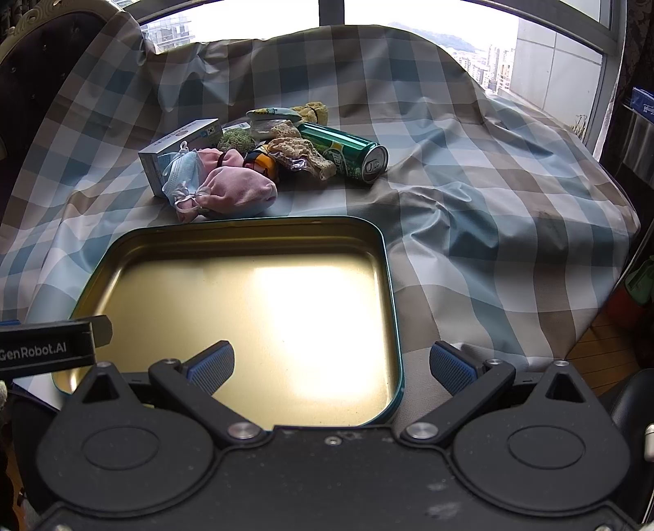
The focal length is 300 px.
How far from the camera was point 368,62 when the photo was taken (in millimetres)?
569

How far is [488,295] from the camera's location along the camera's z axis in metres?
0.301

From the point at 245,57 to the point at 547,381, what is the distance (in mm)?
770

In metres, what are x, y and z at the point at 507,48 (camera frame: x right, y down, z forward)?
(2.161, -2.757, 2.606)

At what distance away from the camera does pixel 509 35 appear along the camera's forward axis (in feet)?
8.373

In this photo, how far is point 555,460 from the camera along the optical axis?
0.038 meters

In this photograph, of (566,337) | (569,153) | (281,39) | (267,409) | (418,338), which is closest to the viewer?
(267,409)

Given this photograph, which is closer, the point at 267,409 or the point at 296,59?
the point at 267,409

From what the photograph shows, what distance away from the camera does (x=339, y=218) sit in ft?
0.975

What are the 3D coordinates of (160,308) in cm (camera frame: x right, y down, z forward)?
(-16.9, 3.8, 25.9)

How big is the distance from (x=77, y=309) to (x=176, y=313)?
0.384 feet

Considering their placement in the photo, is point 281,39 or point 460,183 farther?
point 281,39

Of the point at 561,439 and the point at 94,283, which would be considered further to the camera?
the point at 94,283

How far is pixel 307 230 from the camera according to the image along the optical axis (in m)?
0.308

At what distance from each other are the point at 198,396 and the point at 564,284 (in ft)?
1.419

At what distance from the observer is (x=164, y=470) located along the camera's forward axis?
0.040 meters

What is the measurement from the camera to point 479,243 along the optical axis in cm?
32.1

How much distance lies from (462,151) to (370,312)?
14.45 inches

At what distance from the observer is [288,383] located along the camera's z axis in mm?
210

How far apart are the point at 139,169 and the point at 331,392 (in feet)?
1.804

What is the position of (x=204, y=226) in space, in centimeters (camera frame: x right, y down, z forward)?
(-13.9, -4.5, 30.2)

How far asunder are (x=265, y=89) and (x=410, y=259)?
0.553 meters

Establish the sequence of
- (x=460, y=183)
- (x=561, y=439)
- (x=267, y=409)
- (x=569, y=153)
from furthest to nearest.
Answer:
(x=569, y=153) > (x=460, y=183) > (x=267, y=409) > (x=561, y=439)
